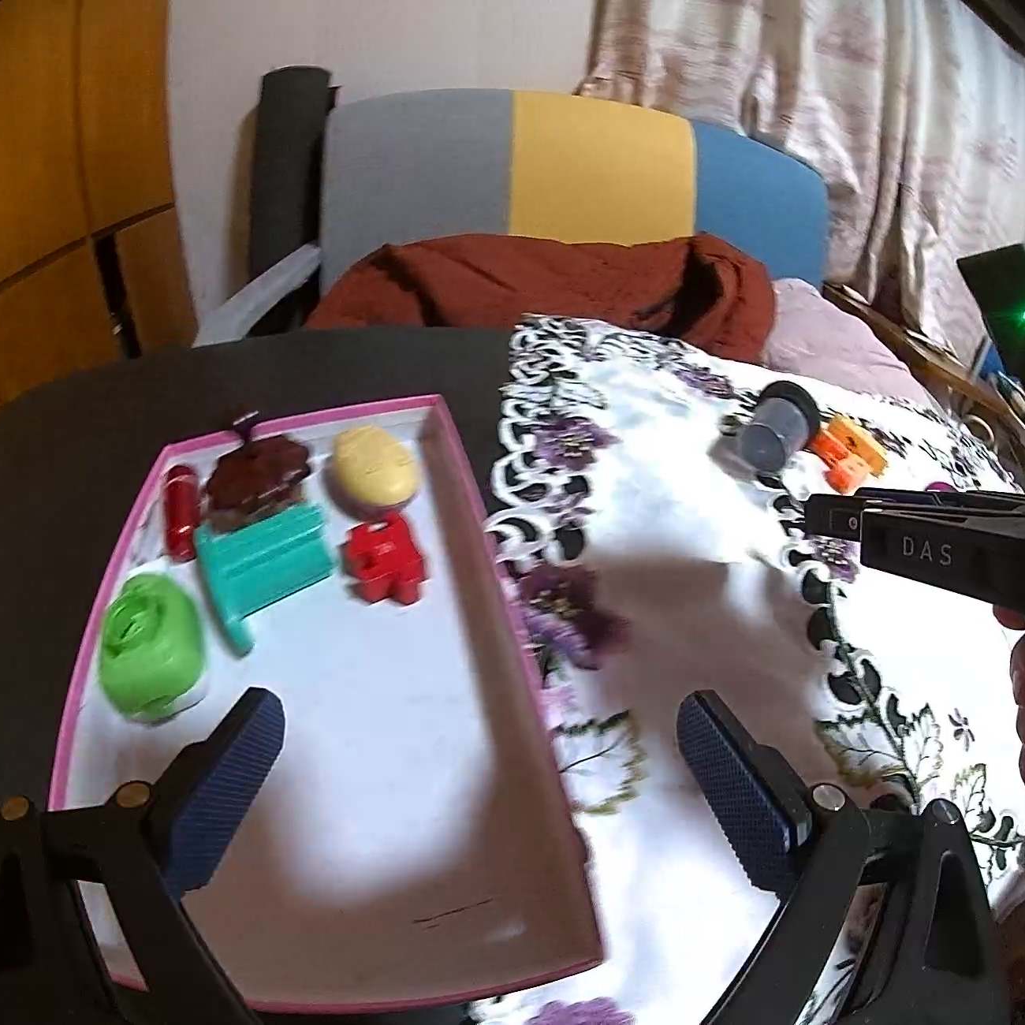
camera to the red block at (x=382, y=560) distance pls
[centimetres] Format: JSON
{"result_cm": 21.9}
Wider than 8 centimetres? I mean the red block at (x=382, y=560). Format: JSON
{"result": false}
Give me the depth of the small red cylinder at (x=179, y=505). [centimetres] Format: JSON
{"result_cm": 23.9}
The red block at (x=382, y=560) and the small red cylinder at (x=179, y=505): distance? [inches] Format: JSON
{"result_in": 5.2}
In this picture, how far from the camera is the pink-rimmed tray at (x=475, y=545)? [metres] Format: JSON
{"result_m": 0.221}
